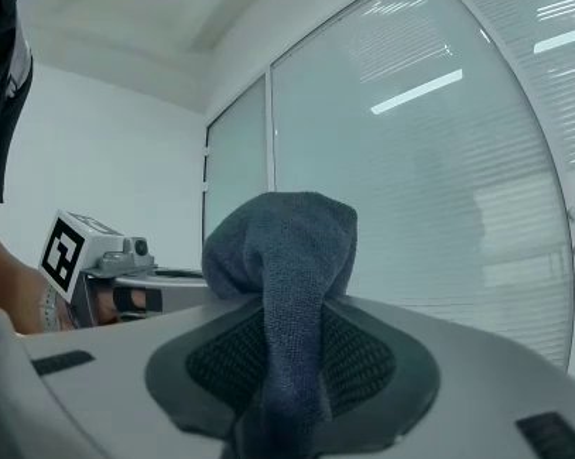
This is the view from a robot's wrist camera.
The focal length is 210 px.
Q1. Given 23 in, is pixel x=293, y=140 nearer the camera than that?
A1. No

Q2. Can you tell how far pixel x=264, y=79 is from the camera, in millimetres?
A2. I'd estimate 1144 mm.

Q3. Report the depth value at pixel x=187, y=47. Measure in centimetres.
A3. It's about 164.7 cm away.

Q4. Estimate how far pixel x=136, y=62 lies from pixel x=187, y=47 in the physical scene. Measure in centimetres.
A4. Approximately 61.1 cm.

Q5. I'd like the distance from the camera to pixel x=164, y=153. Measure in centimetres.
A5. Depth: 156.2 cm.

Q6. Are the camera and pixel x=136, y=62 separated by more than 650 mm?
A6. Yes

